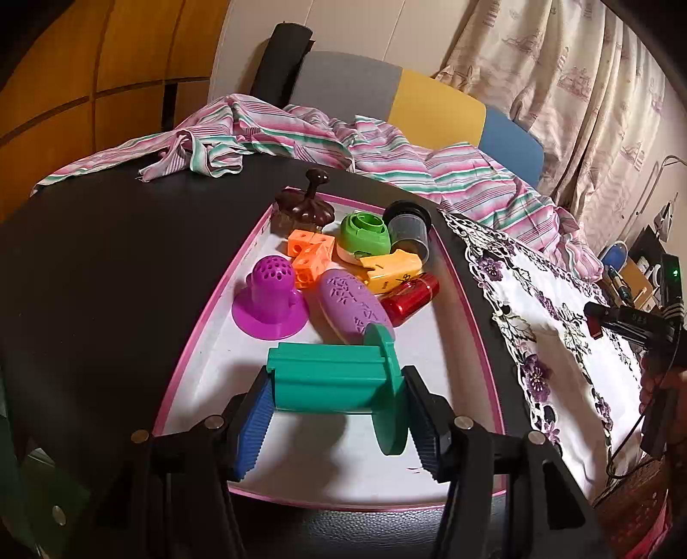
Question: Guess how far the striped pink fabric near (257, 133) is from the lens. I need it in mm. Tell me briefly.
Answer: Close to 417 millimeters.

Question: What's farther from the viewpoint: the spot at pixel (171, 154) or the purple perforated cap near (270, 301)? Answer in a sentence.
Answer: The more distant is the spot at pixel (171, 154).

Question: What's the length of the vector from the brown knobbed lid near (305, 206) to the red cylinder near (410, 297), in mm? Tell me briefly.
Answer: Looks like 131 millimeters.

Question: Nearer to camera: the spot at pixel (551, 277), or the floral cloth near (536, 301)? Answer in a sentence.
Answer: The floral cloth near (536, 301) is closer to the camera.

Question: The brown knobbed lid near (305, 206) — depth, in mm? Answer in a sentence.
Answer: It's roughly 242 millimeters from the lens.

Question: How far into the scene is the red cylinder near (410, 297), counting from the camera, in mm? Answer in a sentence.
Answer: The red cylinder near (410, 297) sits about 204 millimeters away.

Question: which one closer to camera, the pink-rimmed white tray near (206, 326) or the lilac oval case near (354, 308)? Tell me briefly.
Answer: The pink-rimmed white tray.

